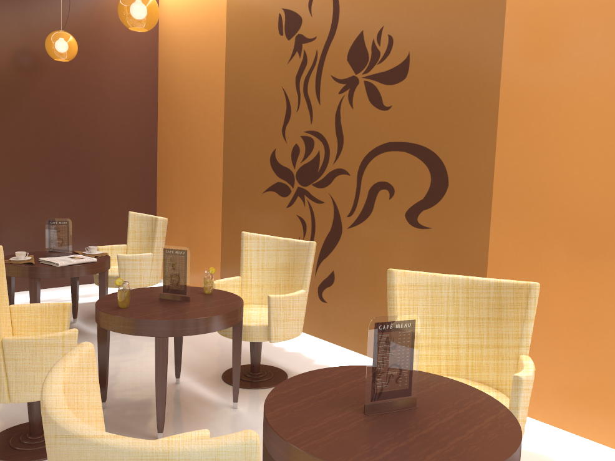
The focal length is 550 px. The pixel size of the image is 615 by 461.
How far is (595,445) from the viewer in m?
3.10

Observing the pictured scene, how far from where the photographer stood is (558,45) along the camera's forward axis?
3057mm

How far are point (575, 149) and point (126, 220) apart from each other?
5175 mm

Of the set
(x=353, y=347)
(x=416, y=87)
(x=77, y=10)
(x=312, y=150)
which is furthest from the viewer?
(x=77, y=10)

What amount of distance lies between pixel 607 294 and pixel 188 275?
7.71ft

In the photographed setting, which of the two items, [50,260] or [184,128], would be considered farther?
[184,128]

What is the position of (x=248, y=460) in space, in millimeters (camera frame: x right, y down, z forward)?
(-105, 410, 989)

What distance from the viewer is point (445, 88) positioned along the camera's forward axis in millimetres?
3630

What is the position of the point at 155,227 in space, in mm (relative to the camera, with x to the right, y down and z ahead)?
(-1436, -30, 5236)

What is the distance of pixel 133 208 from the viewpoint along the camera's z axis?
6719 mm

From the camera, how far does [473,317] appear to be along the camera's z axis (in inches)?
112

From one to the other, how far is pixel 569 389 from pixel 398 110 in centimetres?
210

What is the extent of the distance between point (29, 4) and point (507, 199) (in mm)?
5194

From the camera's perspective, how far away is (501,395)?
2.66m

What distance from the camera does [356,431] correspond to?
5.76ft

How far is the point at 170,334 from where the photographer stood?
9.74 ft

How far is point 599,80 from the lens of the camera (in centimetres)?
290

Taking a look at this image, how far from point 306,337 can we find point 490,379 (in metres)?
2.39

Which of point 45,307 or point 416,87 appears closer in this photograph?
point 45,307

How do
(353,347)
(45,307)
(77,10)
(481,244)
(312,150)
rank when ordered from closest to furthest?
(45,307) → (481,244) → (353,347) → (312,150) → (77,10)

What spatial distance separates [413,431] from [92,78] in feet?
18.9

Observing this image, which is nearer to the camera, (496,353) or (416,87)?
(496,353)

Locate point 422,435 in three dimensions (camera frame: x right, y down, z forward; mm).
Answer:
(364, 647, 1752)
